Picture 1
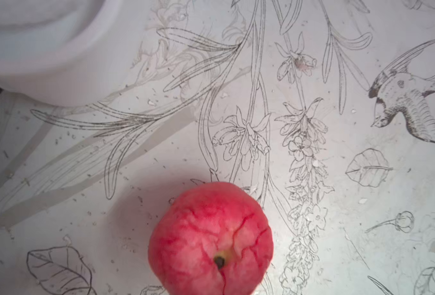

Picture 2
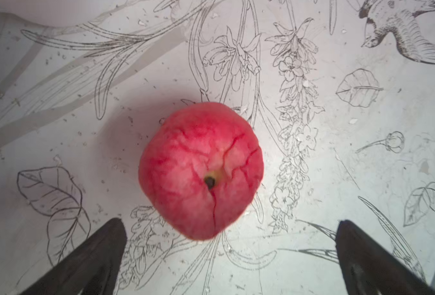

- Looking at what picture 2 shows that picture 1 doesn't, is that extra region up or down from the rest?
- down
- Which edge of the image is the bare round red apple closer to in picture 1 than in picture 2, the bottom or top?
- bottom
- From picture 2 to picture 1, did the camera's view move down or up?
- up
